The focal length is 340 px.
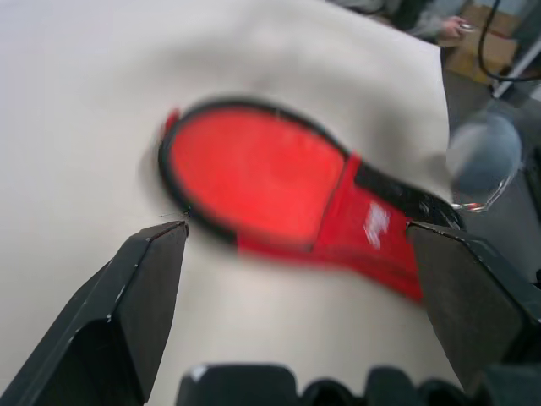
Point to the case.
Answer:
(270, 181)

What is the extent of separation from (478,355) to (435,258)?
2.5 centimetres

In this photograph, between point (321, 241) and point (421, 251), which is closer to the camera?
point (421, 251)

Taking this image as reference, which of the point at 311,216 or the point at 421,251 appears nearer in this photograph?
the point at 421,251

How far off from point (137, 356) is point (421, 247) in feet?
0.257

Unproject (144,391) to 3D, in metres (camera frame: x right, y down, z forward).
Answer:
(-0.026, 0.038, 0.067)

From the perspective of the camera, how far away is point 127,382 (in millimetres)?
65

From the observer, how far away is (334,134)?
348 mm

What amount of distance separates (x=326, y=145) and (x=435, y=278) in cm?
24.8

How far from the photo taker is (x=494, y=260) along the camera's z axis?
7.1 centimetres

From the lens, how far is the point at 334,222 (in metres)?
0.266

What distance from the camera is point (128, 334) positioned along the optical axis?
0.061 metres

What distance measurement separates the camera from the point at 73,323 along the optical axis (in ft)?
0.188

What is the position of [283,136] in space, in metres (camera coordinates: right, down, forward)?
(0.012, -0.064, 0.314)

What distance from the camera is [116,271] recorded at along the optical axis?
66 millimetres

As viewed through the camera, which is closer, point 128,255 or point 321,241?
point 128,255

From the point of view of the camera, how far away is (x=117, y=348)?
60 millimetres
